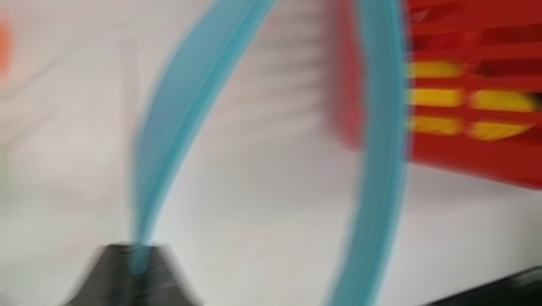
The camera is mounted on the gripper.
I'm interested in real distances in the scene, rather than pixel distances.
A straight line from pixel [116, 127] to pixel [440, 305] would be 29.7 centimeters long.
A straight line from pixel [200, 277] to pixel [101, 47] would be 15.4 centimeters long.
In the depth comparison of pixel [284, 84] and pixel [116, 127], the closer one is pixel [116, 127].
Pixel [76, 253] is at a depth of 34.9 centimeters.
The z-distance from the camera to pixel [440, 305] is 51.4 centimeters.
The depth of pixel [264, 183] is 41.8 centimeters.
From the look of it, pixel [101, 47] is 35.5 centimeters from the camera.
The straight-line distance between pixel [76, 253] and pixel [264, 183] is 13.2 centimeters.
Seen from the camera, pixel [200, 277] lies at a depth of 39.3 centimeters.
